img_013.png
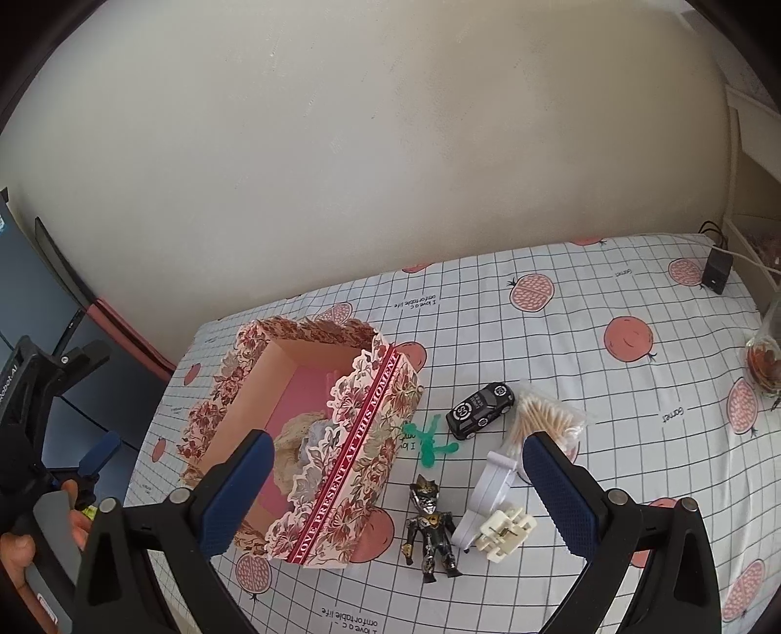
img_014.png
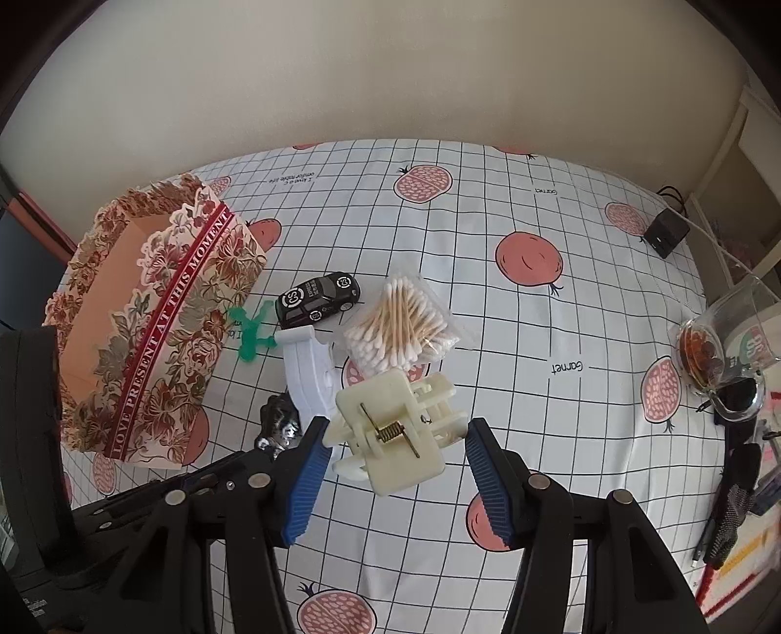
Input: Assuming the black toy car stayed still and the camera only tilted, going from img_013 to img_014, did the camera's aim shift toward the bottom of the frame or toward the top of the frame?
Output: toward the bottom of the frame
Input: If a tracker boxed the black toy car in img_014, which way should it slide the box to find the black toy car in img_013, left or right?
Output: right
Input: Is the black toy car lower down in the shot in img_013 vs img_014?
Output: yes
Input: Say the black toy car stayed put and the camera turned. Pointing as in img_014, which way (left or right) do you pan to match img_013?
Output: left
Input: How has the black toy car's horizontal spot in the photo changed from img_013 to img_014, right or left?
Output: left
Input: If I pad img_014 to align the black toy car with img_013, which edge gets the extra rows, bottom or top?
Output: top
